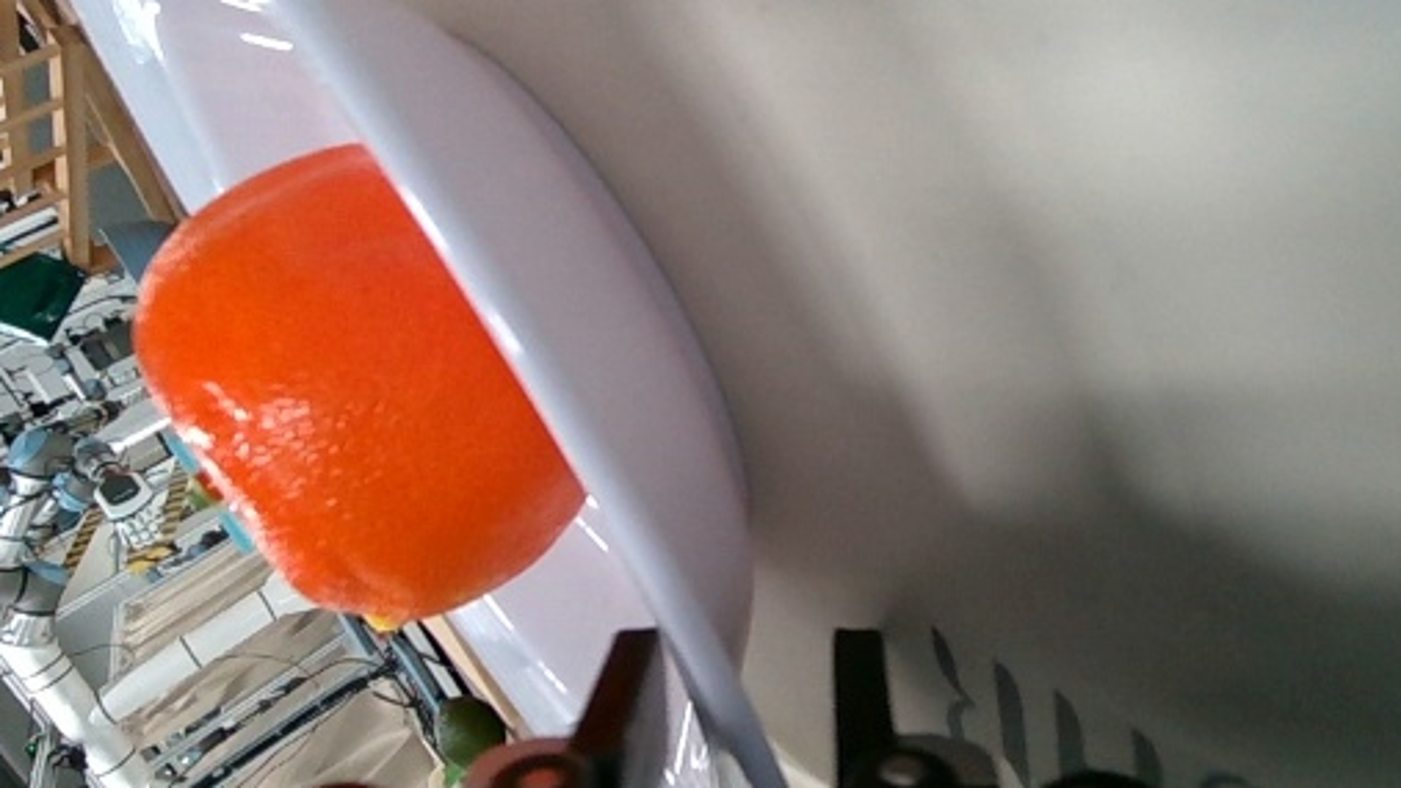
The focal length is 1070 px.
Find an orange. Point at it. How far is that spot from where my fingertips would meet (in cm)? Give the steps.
Where the fingertips would meet: pixel (745, 684), depth ≈ 16.4 cm
Orange: pixel (321, 360), depth ≈ 14.0 cm
Forward = object depth − fingertip depth = 14.0 − 16.4 = -2.4 cm
Right of the fingertips ≈ -5.4 cm
Down from the fingertips ≈ -5.1 cm
Distance = √(forward² + right² + down²) = √((-2.4)² + (-5.4)² + (-5.1)²) = 7.8 cm
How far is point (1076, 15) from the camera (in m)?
0.074
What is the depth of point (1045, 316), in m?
0.093
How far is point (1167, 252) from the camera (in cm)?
7.9
